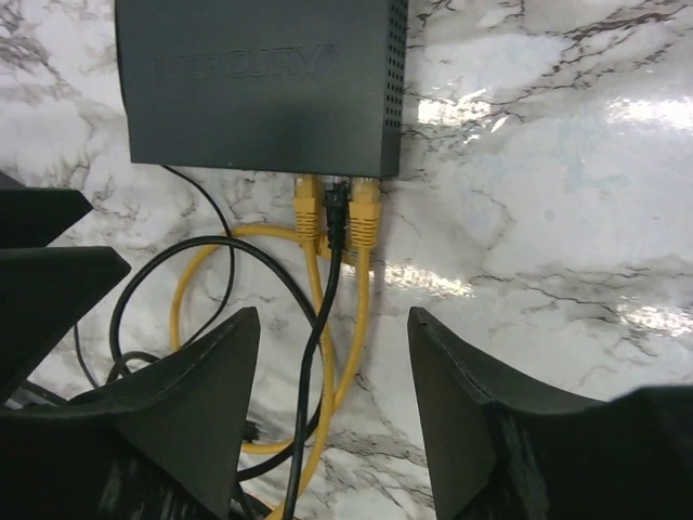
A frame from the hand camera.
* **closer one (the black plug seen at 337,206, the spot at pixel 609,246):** the spot at pixel 609,246
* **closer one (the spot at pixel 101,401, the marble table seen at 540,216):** the spot at pixel 101,401
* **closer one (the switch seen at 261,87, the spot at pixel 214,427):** the spot at pixel 214,427
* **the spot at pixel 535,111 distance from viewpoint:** 18 cm
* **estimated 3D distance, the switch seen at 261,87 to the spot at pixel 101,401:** 17 cm
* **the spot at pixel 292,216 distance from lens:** 24 cm
